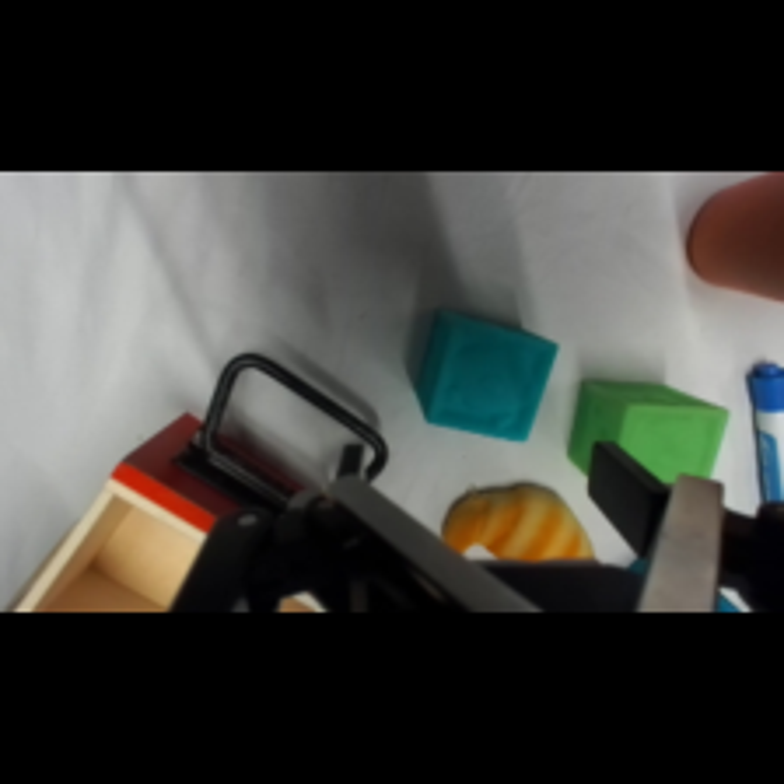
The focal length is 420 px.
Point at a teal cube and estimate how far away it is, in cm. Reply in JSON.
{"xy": [484, 372], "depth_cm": 21.7}
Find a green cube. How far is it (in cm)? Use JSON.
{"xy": [645, 428], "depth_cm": 23.4}
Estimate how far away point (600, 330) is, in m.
0.266
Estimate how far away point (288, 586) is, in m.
0.103
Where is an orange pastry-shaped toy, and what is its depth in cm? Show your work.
Position in the image: (509, 523)
Opposite edges: (442, 523), (579, 523)
Size in the image = 579 - 442 = 137 px
Physical size: about 8.9 cm
Distance from the camera = focal length * physical size / size in the image = 420 * 8.9 / 137 = 27.3 cm
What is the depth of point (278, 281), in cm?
24.6
